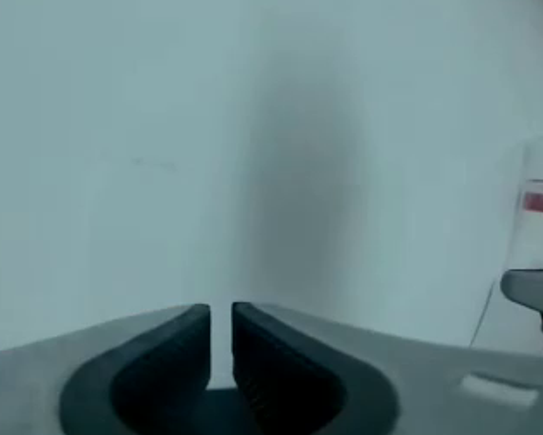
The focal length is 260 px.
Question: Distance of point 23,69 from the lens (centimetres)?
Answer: 21.9

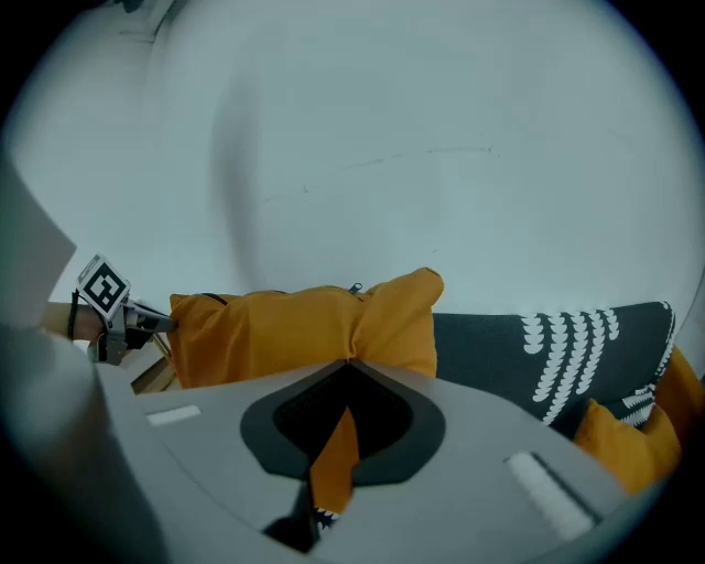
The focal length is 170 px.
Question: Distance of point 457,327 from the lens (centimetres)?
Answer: 28.1

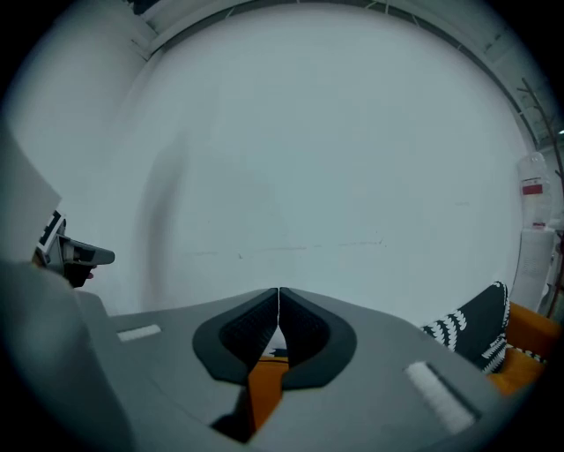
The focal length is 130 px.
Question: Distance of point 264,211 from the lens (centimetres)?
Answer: 29.8

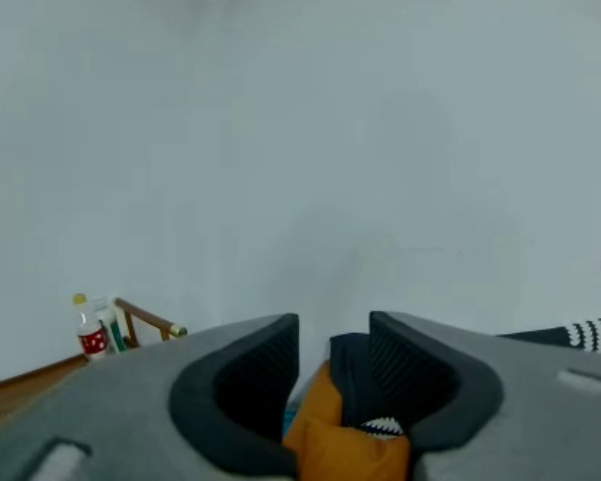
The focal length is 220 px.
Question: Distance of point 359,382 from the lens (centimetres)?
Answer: 61.5

